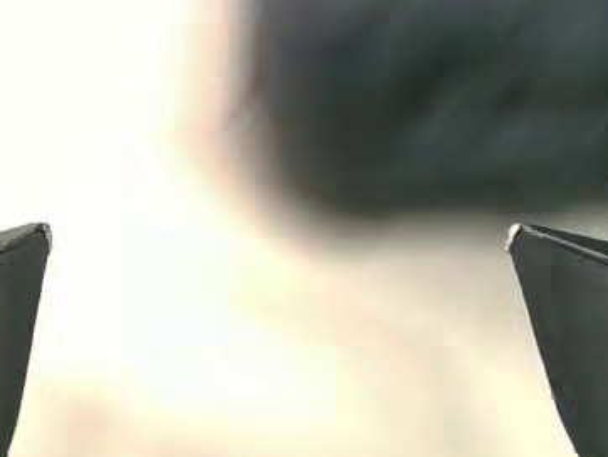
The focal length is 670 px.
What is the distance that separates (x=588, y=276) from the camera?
8.9cm

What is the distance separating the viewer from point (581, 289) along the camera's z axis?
90 mm

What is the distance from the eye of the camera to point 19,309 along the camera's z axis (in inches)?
3.41

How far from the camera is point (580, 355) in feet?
0.293

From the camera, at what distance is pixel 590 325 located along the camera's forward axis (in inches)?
3.44

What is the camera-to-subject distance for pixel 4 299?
0.262 ft
